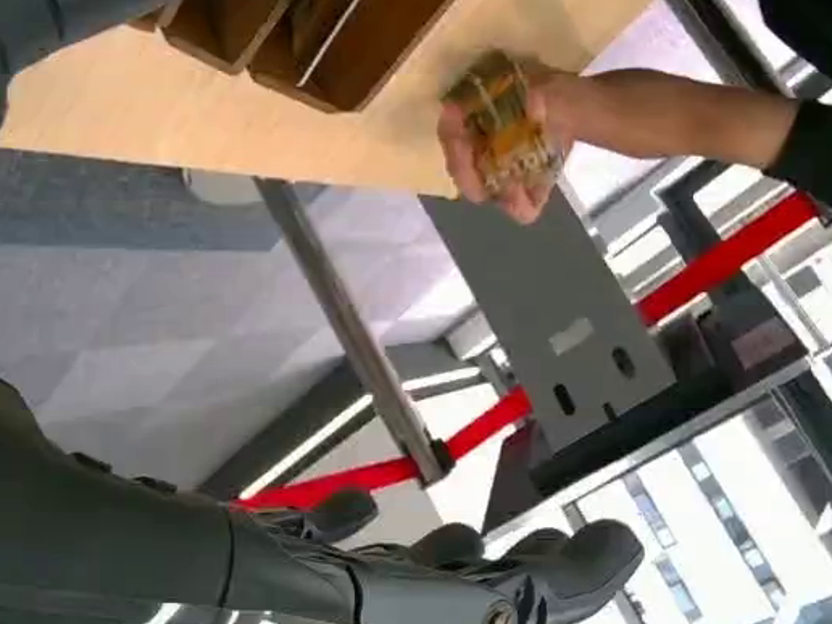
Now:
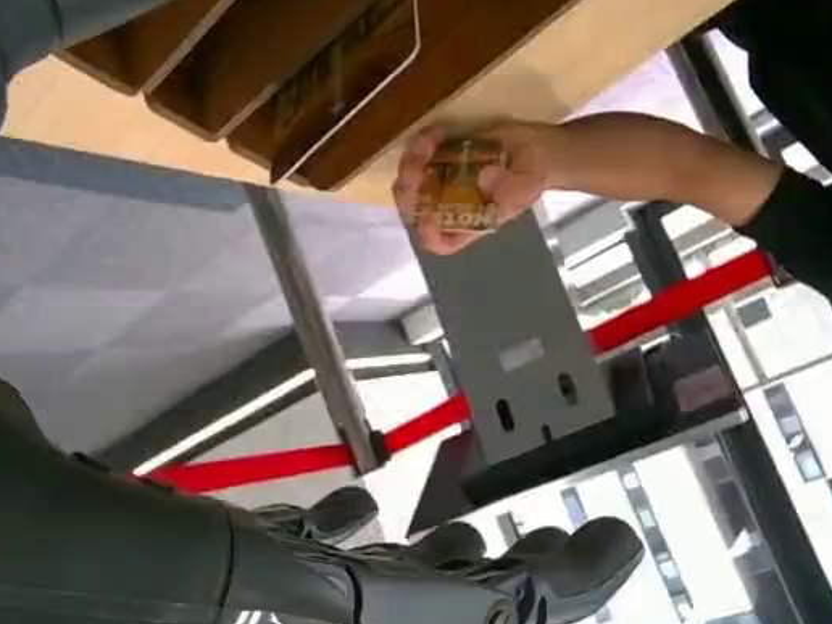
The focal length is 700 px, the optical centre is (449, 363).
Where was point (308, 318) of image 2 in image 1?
[356, 339]
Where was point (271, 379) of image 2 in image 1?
[331, 411]
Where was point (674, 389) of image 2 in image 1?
[734, 347]
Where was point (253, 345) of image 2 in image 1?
[308, 380]
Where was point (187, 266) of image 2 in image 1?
[233, 310]
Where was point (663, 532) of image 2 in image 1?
[743, 520]
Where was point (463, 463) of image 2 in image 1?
[528, 454]
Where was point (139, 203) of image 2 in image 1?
[180, 254]
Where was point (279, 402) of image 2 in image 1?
[341, 432]
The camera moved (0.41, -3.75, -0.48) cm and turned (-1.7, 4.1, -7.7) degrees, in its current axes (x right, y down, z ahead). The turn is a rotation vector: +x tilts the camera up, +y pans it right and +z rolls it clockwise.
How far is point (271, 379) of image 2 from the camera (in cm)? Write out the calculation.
In image 1: (331, 411)
Lens distortion: small
Without the rotation = (331, 411) rotated by (1.7, -4.1, 7.7) degrees = (275, 371)
Disparity in y = 371 - 379 = -8 px, too small to triangulate
Estimated depth: about 341.0 cm
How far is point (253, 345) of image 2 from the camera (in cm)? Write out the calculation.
In image 1: (308, 380)
Lens distortion: small
Without the rotation = (308, 380) rotated by (1.7, -4.1, 7.7) degrees = (256, 337)
Disparity in y = 337 - 345 = -8 px, too small to triangulate
Estimated depth: about 328.9 cm
